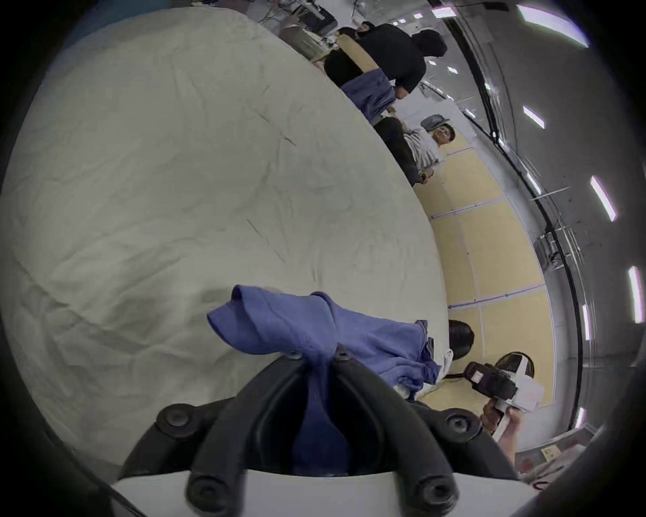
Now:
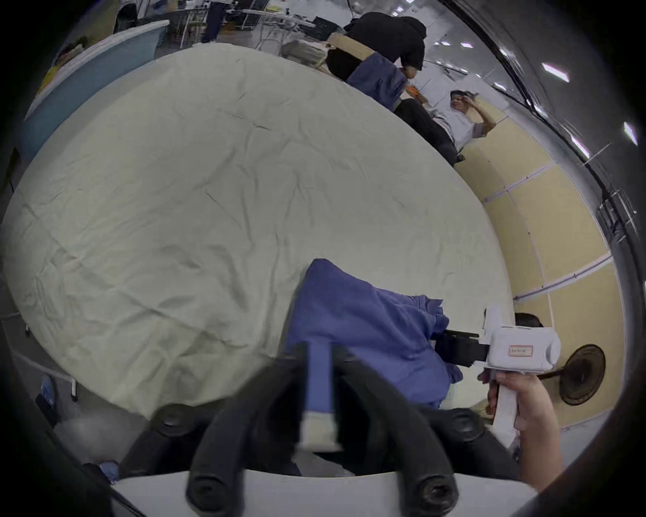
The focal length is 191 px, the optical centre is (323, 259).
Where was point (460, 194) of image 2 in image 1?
[416, 216]
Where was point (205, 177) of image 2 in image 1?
[243, 198]
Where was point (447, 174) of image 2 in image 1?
[408, 193]
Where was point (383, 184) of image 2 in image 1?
[373, 214]
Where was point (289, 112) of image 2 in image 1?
[307, 124]
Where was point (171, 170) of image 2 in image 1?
[200, 180]
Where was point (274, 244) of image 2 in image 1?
[312, 281]
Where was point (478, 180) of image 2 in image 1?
[428, 197]
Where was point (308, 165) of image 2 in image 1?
[327, 194]
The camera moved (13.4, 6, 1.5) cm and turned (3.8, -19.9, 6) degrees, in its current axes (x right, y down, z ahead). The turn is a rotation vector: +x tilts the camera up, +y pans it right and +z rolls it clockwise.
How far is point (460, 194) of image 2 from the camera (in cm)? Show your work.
Same point in image 1: (416, 216)
Lens distortion: too large to triangulate
Estimated depth ≈ 72.1 cm
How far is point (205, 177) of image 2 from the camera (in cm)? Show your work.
Same point in image 1: (243, 198)
Lens distortion: too large to triangulate
Estimated depth ≈ 20.9 cm
